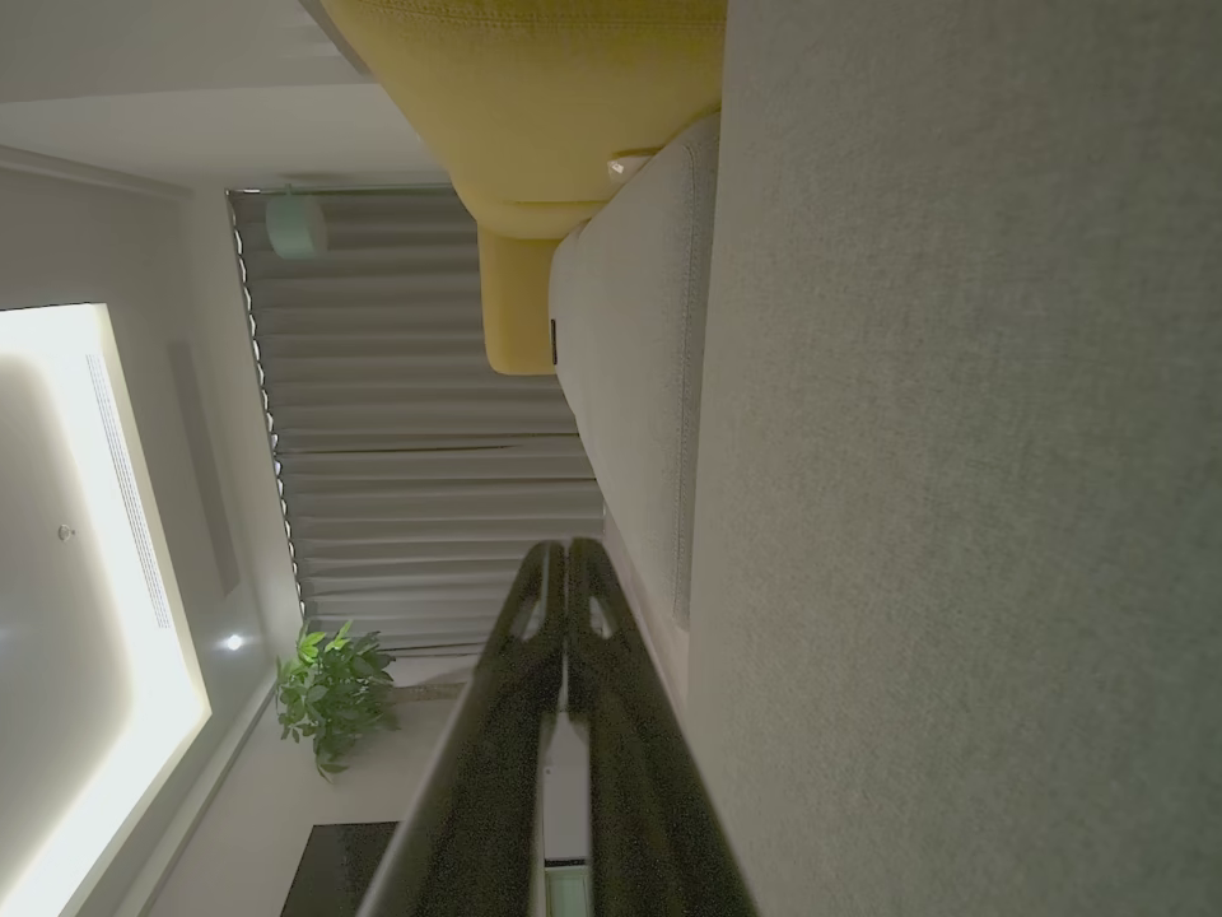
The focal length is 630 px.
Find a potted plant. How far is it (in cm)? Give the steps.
Position in the image: (335, 704)
Endpoints: (283, 734), (385, 654)
Size in pixels = √((385 - 283)² + (734 - 654)²) = 130 px
Real size ≈ 72.6 cm
Distance from the camera = focal length · real size / size in pixels = 630 · 72.6 / 130 = 351.8 cm
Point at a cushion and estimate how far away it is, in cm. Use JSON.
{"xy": [652, 373], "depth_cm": 69.1}
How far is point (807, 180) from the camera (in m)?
0.241
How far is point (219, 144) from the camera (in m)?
2.289
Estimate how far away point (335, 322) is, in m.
3.798
